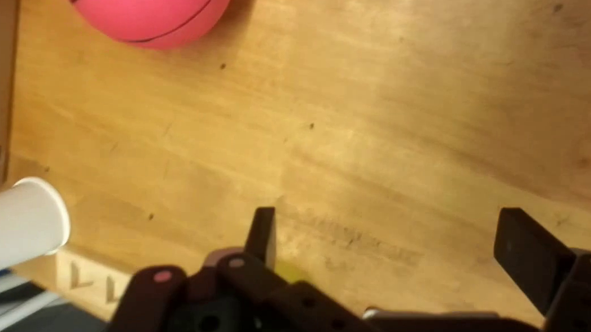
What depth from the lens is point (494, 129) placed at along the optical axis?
11.60 inches

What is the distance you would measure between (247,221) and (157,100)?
0.139m

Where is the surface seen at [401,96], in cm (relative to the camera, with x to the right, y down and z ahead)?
(8.1, -5.3, 31.1)

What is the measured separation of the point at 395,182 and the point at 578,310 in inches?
9.52

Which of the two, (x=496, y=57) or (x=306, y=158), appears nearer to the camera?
(x=496, y=57)

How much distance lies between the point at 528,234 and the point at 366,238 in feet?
0.707

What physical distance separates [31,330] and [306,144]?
1059mm

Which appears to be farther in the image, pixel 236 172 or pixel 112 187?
pixel 112 187

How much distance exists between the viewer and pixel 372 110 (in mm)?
322

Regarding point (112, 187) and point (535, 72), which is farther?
point (112, 187)

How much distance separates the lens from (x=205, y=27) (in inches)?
11.53

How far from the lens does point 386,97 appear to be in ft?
1.036

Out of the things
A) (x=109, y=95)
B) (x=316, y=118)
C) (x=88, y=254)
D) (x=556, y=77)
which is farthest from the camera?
(x=88, y=254)

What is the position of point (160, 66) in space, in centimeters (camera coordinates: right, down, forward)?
(-12.2, -9.0, 37.8)

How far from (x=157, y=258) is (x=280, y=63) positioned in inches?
9.42

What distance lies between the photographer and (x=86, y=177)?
1.434 feet

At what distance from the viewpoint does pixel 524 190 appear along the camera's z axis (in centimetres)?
29.7

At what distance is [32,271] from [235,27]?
0.376m

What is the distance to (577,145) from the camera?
279mm

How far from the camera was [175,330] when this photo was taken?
0.105m

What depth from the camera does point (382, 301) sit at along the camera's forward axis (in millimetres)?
356

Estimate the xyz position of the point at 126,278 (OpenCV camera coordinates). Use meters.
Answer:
(-0.174, 0.117, 0.436)

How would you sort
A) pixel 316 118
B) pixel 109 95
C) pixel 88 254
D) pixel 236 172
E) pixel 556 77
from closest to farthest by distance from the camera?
pixel 556 77, pixel 316 118, pixel 236 172, pixel 109 95, pixel 88 254
